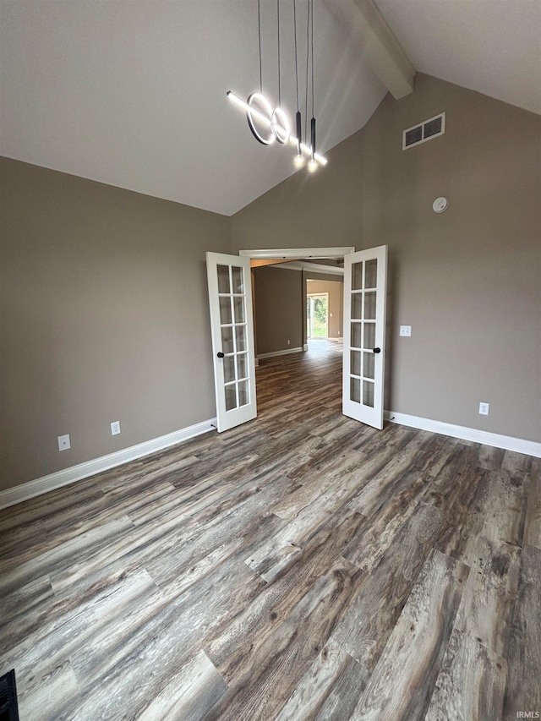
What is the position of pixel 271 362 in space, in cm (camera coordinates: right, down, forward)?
(3, 5, 767)

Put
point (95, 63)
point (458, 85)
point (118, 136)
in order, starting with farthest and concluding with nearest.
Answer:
point (458, 85)
point (118, 136)
point (95, 63)

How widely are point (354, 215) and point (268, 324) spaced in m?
4.86

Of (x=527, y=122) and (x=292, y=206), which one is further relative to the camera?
(x=292, y=206)

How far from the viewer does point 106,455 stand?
2785 mm

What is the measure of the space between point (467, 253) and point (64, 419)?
415 cm

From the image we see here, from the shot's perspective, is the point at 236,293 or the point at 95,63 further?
the point at 236,293

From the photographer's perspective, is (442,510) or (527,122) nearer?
(442,510)

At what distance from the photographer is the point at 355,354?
376 cm

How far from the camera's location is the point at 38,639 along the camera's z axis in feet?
4.45

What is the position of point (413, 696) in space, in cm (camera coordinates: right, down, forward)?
(55, 130, 109)

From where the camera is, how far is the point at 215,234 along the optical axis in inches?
138

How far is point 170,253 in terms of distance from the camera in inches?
122

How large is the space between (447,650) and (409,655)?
0.17 meters

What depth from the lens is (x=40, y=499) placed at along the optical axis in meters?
2.36

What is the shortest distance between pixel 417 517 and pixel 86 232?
3536 mm

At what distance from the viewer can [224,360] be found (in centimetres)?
360

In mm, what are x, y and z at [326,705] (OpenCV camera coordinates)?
(214, 1311, 1078)

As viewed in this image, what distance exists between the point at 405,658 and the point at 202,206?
3954 millimetres

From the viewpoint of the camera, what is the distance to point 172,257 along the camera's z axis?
3.13 metres

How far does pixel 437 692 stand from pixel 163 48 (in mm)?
3758

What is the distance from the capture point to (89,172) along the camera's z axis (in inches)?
96.1

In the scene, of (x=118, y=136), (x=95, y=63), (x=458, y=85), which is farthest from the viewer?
(x=458, y=85)
